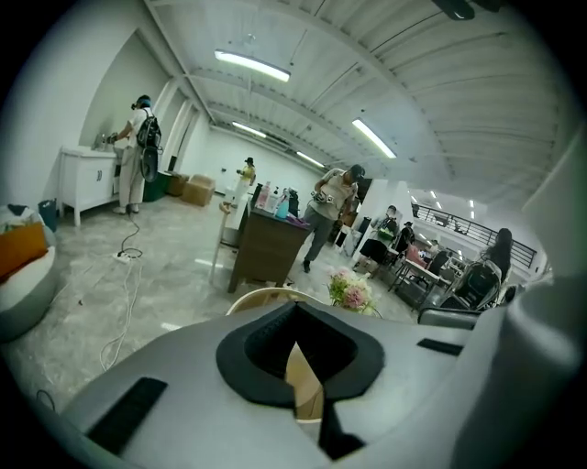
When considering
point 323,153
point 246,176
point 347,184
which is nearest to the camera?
point 347,184

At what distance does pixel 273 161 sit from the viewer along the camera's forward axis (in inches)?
190.97

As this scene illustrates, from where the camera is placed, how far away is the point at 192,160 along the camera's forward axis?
3805 millimetres

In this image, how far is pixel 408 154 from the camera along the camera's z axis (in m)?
2.316

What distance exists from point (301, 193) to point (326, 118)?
2970mm

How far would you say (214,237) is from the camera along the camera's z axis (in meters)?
1.862

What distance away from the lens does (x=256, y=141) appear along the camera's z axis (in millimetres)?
4498

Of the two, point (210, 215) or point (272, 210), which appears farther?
point (210, 215)

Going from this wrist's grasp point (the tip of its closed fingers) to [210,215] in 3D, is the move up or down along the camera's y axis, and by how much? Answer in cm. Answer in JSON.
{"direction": "up", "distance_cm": 39.9}

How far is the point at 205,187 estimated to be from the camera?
2831 mm

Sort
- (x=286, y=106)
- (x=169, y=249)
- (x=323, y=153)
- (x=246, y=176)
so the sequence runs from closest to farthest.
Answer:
(x=169, y=249)
(x=286, y=106)
(x=246, y=176)
(x=323, y=153)

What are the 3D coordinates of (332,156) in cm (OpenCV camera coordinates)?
(136.3, -272.2, 447.3)

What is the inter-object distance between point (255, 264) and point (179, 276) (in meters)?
0.702

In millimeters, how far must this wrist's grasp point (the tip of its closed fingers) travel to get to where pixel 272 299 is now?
703

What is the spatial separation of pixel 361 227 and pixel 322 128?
3.149 m

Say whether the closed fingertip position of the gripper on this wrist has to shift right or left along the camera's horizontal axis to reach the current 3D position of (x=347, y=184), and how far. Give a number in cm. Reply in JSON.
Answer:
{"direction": "right", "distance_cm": 66.3}

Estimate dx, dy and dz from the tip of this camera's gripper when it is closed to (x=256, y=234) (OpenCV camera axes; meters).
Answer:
(-0.277, -0.035, 0.853)

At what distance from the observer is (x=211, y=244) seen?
167.7cm

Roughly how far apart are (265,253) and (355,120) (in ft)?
8.363

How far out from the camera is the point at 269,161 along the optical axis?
482.5 centimetres

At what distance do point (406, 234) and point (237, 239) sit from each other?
15.238ft

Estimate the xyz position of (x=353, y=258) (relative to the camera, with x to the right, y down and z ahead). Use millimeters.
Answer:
(1741, 776, 3837)

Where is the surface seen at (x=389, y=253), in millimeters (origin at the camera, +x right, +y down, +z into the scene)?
(2311, 509, 2961)

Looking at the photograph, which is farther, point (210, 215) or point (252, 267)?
point (210, 215)

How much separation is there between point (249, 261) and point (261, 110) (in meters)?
4.033

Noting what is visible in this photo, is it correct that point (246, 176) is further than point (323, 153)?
No

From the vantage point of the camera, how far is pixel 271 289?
27.45 inches
